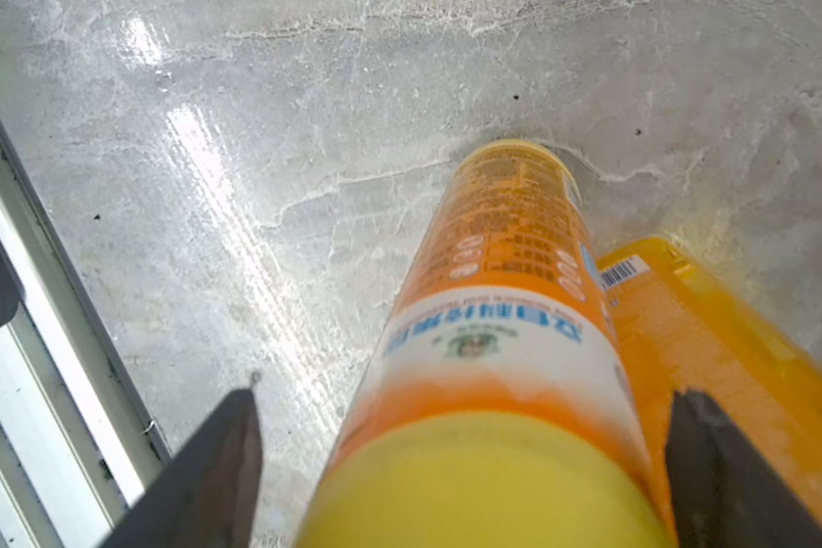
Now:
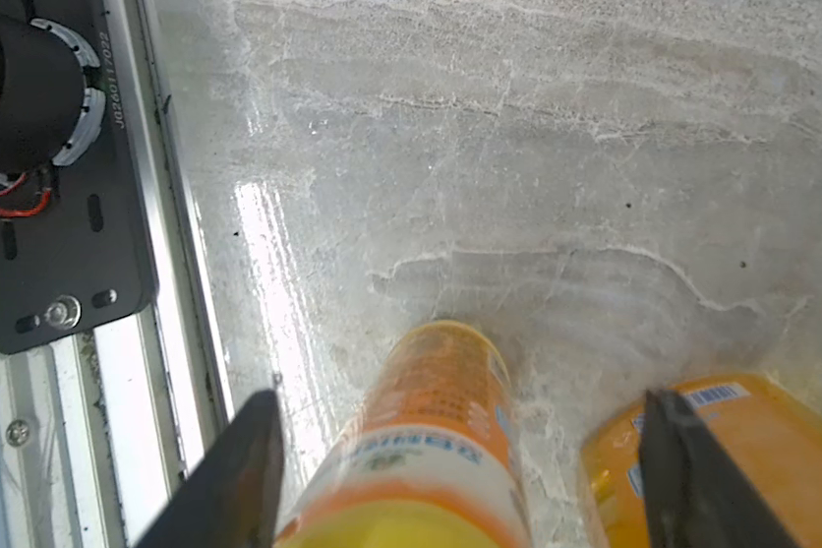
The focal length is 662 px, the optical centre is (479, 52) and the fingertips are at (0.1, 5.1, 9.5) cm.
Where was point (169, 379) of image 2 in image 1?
[62, 377]
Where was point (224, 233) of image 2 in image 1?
[83, 219]
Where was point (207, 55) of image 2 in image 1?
[12, 27]
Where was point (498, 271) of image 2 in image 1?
[390, 193]
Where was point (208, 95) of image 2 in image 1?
[25, 73]
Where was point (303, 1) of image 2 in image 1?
out of view
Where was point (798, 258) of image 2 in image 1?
[692, 113]
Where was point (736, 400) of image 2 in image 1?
[636, 279]
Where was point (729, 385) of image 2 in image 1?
[630, 260]
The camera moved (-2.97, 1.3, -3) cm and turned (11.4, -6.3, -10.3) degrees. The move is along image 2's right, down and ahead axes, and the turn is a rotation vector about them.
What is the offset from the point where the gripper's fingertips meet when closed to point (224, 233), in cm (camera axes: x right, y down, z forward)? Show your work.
Same point in image 1: (83, 219)
Lens distortion: small
With the camera's turn undone = (83, 219) rotated by (-11.4, 6.3, 10.3) degrees = (121, 283)
Disparity in x = 121 − 224 = -103 px
Pixels from centre = 121 − 479 = -358 px
Depth = (focal length × move right − pixels from centre × move ahead) / disparity = (662 × (-2.97) − (-358) × (-3)) / (-103) = (-1966.14 − 1074) / (-103) = -3040.14 / (-103) = 29.5 cm
Right of the camera ≈ -11.3 cm
Down from the camera ≈ 7.5 cm
From the fingertips = (right, down, depth) − fingertips = (-11.3, 7.5, 29.5) − (0.1, 5.1, 9.5) = (-11.4, 2.4, 20.0) cm
Would the fingertips close on that exact spot? no
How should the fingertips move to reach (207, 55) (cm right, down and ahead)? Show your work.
Same point in image 1: (12, 27)
Lens distortion: small
With the camera's turn undone = (12, 27) rotated by (-11.4, 6.3, 10.3) degrees = (113, 84)
Disparity in x = 113 − 207 = -94 px
Pixels from centre = 113 − 479 = -366 px
Depth = (focal length × move right − pixels from centre × move ahead) / disparity = (662 × (-2.97) − (-366) × (-3)) / (-94) = (-1966.14 − 1098) / (-94) = -3064.14 / (-94) = 32.6 cm
Right of the camera = (x − centre x) × depth / focal length = (207 − 479) × 32.6 / 662 = -13.4 cm
Down from the camera = (y − centre y) × depth / focal length = (55 − 52) × 32.6 / 662 = 0.1 cm
From the fingertips = (right, down, depth) − fingertips = (-13.4, 0.1, 32.6) − (0.1, 5.1, 9.5) = (-13.5, -5.0, 23.1) cm
Would the fingertips close on that exact spot? no
